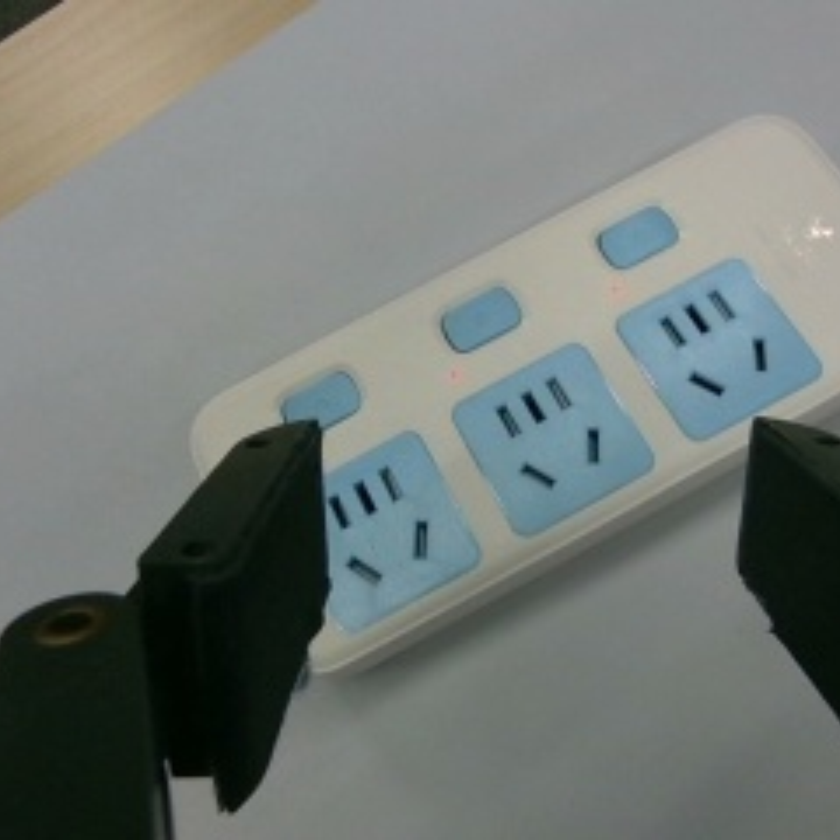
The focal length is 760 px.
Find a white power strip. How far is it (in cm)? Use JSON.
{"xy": [540, 393], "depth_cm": 17.0}
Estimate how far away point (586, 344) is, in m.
0.17
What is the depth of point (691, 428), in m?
0.16
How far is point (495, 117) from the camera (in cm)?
23.3
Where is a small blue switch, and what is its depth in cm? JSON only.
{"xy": [638, 236], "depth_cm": 17.9}
